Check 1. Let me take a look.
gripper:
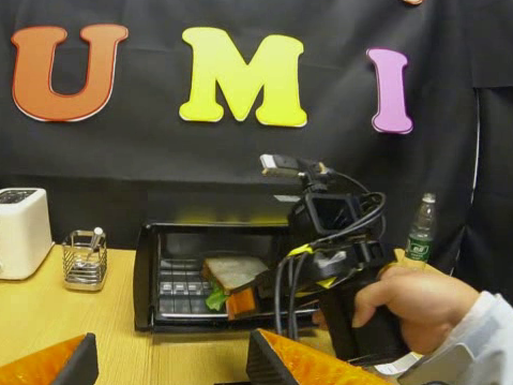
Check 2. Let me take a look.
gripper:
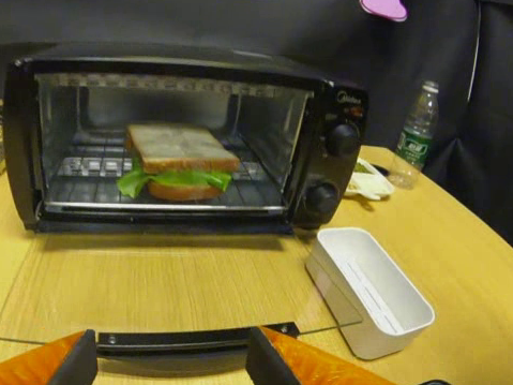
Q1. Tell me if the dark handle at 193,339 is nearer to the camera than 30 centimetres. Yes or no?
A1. Yes.

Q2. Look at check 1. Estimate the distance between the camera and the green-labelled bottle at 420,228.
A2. 67.4 centimetres or so.

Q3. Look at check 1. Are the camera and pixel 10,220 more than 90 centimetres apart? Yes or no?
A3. No.

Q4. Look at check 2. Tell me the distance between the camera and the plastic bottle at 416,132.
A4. 53.0 centimetres.

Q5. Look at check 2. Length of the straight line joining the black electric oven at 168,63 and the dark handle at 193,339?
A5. Straight line: 23.2 centimetres.

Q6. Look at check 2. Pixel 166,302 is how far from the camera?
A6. The depth is 26.6 centimetres.

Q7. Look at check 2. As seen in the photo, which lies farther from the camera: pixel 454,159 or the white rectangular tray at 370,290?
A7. The farther one is pixel 454,159.

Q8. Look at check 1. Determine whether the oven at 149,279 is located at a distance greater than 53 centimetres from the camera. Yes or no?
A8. No.

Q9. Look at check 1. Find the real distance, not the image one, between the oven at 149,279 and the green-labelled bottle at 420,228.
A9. About 55.8 centimetres apart.

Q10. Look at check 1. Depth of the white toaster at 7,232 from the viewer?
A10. Somewhere near 46.8 centimetres.

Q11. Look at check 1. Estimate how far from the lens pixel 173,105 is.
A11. I'd estimate 78.2 centimetres.

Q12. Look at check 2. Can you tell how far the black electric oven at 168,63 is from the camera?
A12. I'd estimate 24.8 centimetres.

